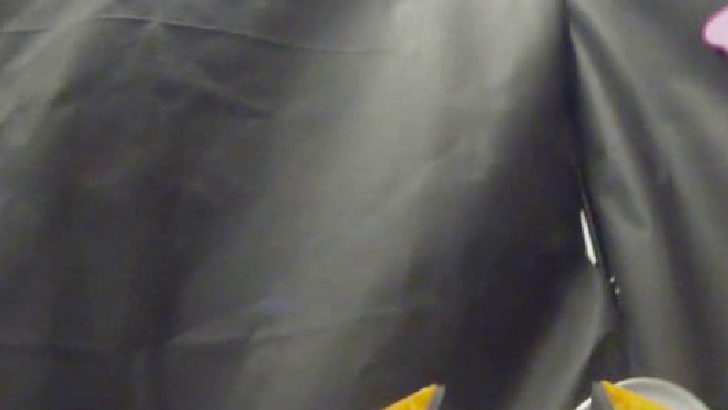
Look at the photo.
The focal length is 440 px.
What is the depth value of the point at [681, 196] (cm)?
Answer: Around 50.0 centimetres.
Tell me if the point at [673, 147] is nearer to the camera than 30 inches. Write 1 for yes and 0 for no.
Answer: 1
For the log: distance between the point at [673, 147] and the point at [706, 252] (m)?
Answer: Around 0.193 metres.
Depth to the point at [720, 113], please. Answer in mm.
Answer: Around 473 millimetres.
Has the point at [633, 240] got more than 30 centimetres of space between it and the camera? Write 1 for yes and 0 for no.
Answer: 1
